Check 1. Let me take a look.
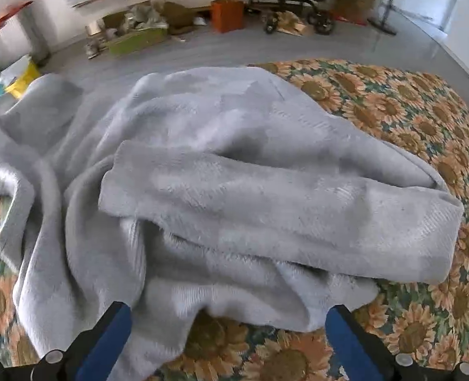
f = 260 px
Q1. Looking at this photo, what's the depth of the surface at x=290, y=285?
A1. Approximately 0.2 meters.

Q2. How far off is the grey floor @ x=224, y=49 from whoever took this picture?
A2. Estimated at 1.6 meters.

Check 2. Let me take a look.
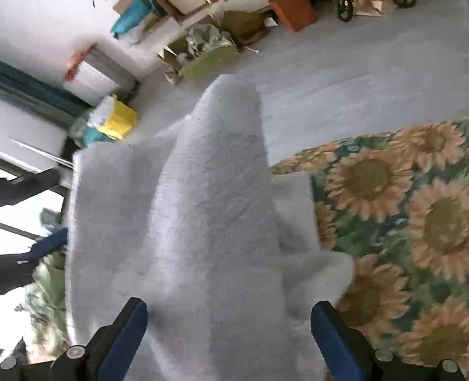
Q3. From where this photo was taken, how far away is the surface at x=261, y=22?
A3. It's roughly 1.4 meters from the lens.

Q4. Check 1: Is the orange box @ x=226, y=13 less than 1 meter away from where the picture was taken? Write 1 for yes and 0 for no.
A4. 0

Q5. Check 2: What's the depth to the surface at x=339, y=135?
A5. It's 0.9 meters away.

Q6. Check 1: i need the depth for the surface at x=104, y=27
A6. I'd say 1.5 meters.

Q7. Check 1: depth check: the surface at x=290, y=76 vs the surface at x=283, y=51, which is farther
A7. That's the surface at x=283, y=51.

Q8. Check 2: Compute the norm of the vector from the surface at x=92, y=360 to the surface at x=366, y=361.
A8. My estimate is 0.1 meters.

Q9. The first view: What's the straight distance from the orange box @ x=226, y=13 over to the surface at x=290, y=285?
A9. The distance is about 2.0 meters.

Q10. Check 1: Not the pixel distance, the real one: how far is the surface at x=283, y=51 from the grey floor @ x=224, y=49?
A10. I'd say 0.4 meters.

